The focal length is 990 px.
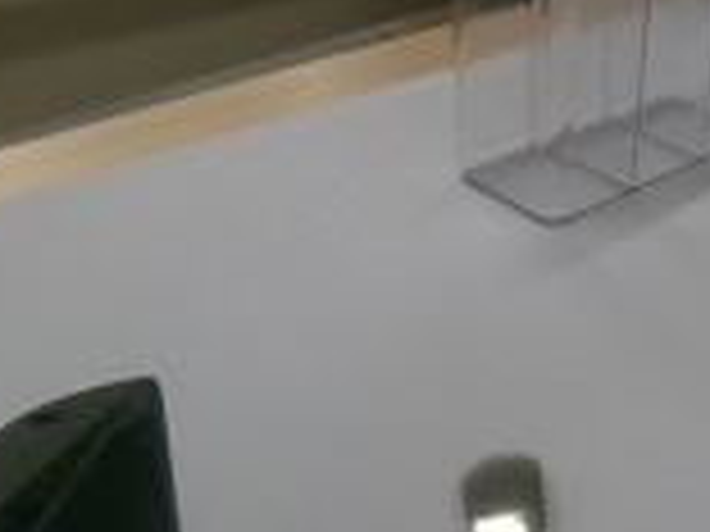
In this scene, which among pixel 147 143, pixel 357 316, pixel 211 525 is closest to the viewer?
pixel 211 525

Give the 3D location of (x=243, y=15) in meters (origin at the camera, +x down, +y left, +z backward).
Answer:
(-0.382, 0.161, -1.613)

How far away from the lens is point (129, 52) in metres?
1.55

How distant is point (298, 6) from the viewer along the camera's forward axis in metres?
1.65

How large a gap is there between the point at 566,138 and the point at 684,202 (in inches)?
2.38

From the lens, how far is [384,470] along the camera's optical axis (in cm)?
25.9

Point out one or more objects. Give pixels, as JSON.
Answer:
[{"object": "clear plastic three-compartment organizer", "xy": [616, 38]}]

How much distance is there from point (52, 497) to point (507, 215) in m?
0.31

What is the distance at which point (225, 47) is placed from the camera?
5.319ft

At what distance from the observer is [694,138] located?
1.253 feet

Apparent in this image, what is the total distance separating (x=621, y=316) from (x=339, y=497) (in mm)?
114

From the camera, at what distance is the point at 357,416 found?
0.917ft

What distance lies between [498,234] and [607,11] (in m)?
0.09

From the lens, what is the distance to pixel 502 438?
265 millimetres

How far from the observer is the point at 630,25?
33.5 cm

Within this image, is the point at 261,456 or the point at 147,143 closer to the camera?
the point at 261,456

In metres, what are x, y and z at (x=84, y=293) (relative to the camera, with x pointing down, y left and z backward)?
(0.010, 0.087, -0.347)

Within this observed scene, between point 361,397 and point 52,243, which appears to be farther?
point 52,243
